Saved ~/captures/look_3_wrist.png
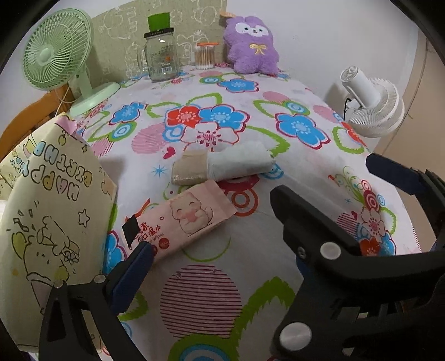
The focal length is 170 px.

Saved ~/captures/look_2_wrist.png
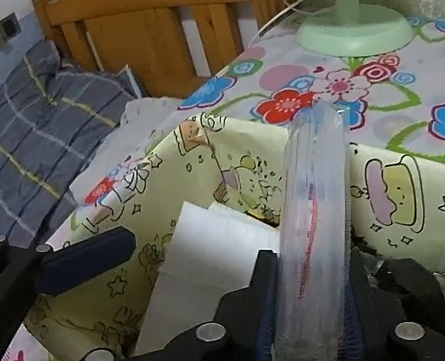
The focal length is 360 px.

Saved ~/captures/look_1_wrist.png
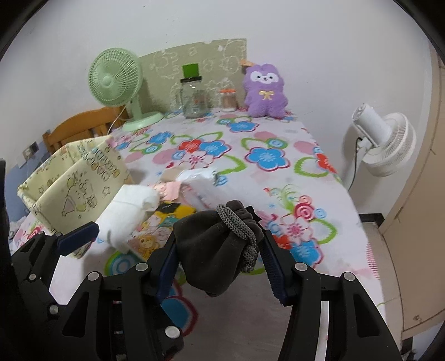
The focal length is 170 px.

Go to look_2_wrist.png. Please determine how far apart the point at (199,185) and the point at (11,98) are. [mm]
Approx. 1021mm

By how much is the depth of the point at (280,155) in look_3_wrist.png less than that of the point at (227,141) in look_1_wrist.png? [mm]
187mm

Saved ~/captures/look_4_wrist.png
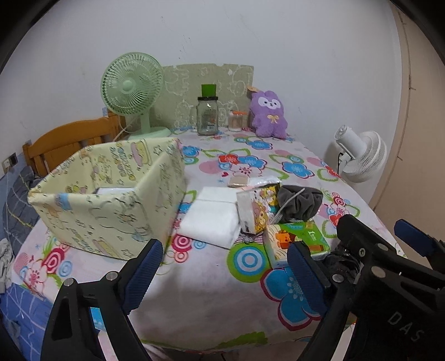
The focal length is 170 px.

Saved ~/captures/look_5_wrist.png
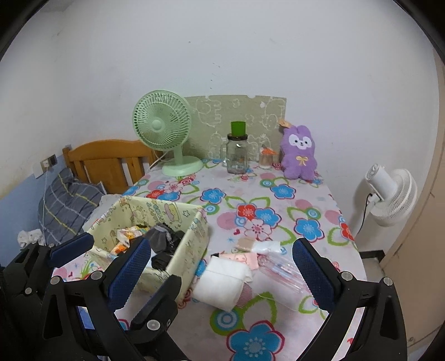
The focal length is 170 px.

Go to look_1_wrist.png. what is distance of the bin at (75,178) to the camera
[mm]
Approx. 147mm

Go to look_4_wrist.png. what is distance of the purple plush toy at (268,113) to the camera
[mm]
Approx. 563mm

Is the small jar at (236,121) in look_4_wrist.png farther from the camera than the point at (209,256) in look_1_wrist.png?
Yes

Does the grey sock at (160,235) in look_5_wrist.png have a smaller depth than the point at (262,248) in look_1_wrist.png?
No

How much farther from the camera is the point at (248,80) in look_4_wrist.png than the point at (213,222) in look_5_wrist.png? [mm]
181mm

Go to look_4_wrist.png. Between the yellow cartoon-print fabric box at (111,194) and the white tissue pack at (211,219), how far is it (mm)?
Approx. 121mm

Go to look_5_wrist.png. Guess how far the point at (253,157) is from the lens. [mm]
Approx. 733mm

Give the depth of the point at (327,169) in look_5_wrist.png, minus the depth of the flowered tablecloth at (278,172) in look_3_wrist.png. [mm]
515mm

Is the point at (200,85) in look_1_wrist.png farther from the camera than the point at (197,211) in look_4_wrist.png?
Yes

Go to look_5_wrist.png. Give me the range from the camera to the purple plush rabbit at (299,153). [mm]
Approx. 557mm

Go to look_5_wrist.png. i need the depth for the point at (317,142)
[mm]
Approx. 632mm

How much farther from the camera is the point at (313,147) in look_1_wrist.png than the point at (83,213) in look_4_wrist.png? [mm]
199mm

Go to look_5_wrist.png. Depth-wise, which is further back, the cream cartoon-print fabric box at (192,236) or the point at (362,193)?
The point at (362,193)

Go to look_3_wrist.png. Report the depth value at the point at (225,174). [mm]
Approx. 151mm

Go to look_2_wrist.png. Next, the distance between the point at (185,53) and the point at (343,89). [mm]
Approx. 566mm

